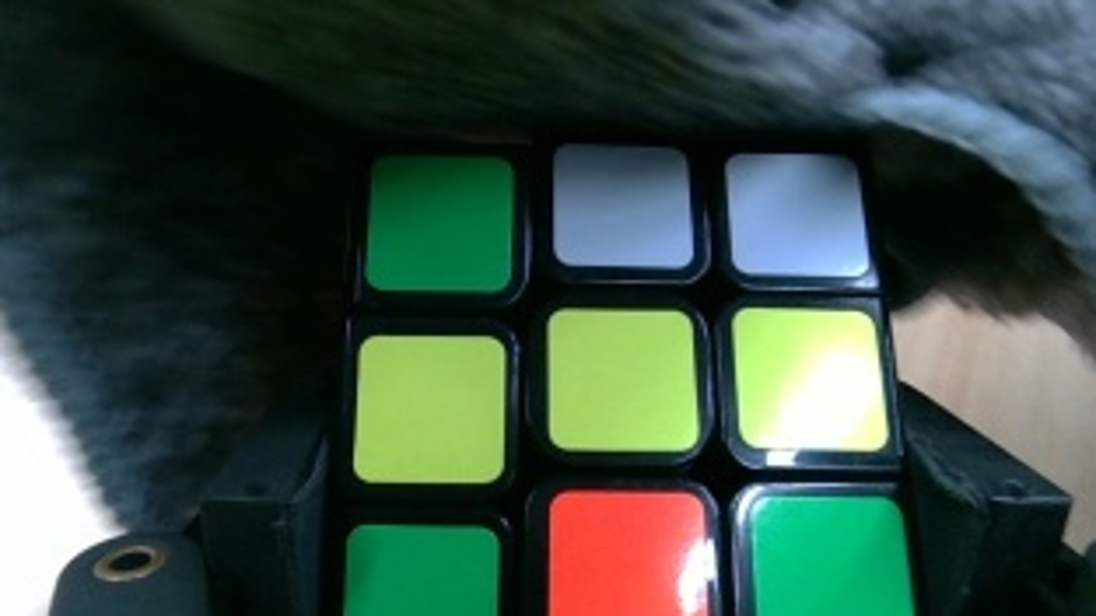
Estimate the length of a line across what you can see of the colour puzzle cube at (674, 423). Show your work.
True size ≈ 6.3 cm
Opposite edges: (337, 423), (898, 423)
Size in the image = 898 - 337 = 561 px
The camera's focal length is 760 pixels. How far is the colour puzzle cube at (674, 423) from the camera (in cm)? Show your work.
Depth = focal length · true size / size in the image = 760 · 6.3 / 561 = 8.5 cm
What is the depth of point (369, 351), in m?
0.087
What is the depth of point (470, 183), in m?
0.091
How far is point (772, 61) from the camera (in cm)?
9.9
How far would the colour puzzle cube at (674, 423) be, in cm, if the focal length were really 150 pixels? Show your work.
Depth = focal length · true size / size in the image = 150 · 6.3 / 561 = 1.7 cm
